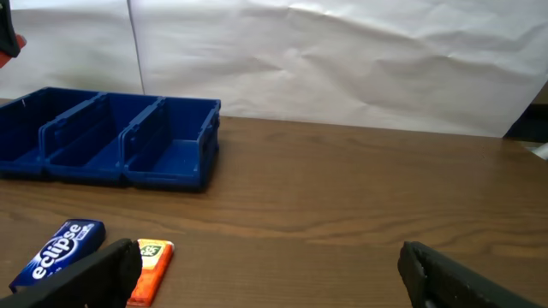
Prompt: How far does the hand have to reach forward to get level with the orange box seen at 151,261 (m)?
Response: Around 0.111 m forward.

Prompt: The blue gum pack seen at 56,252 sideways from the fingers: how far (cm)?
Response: Looks like 20.1 cm to the left.

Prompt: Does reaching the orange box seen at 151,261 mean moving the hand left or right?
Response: Left, that's it.

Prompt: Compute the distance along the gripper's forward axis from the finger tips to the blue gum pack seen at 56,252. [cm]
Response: That'd be 10.6 cm.

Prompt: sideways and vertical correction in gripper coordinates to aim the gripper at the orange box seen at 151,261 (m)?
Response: It's 0.118 m to the left and 0.139 m down.

